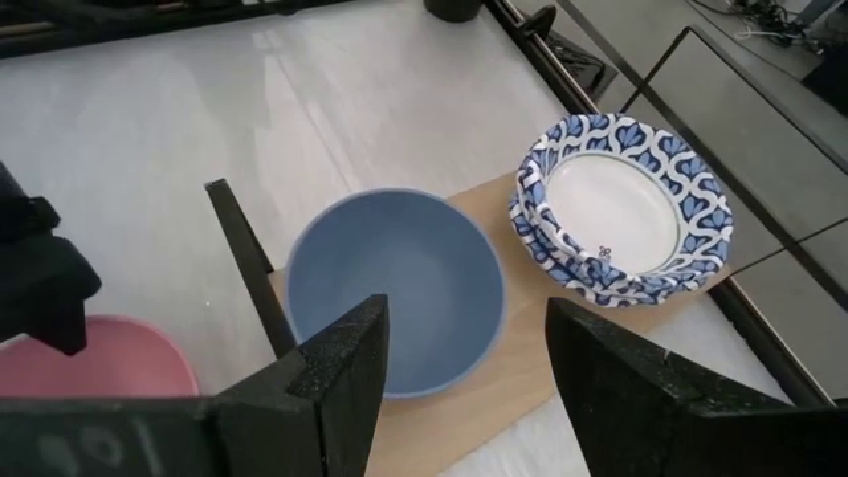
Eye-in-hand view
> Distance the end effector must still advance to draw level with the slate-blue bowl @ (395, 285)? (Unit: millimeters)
Roughly 196mm.
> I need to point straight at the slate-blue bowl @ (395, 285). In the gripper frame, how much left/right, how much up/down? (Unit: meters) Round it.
Move 0.04m left and 0.09m down.
